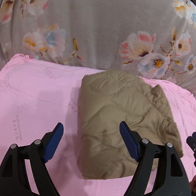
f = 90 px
Query: Which would the camera see as farther away: the pink sheet at <30, 105> or pixel <59, 39>?
Result: Out of the pink sheet at <30, 105> and pixel <59, 39>, the one further from the camera is pixel <59, 39>.
Query: How far away does pixel <127, 102> sit from the point where this was shot?
Result: The distance between the lens and pixel <127, 102> is 0.222 m.
Query: Which one is less deep in the scene, the grey floral blanket at <106, 37> or pixel <66, 62>?
Result: Of the grey floral blanket at <106, 37> and pixel <66, 62>, the lower depth value goes to the grey floral blanket at <106, 37>.
Query: How much distance separates the camera from the tan quilted puffer jacket at <121, 114>?
Result: The range from the camera to the tan quilted puffer jacket at <121, 114> is 0.199 m.
Query: Give me the depth of pixel <100, 87>.
Result: Relative to the camera, pixel <100, 87> sits at a depth of 0.244 m.
Query: I want the one farther from the camera, pixel <64, 30> or pixel <165, 60>.
Result: Of pixel <64, 30> and pixel <165, 60>, the more remote from the camera is pixel <165, 60>.
